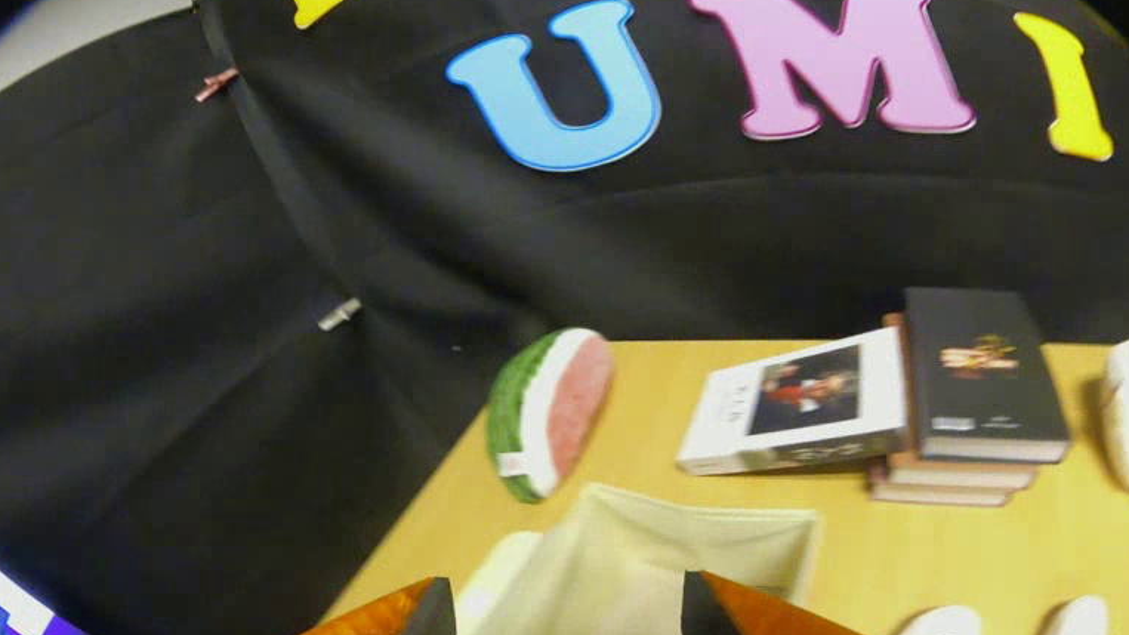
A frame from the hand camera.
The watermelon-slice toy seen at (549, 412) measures 13.8 centimeters across.
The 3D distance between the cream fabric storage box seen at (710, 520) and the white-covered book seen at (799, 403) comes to 23.7 centimeters.
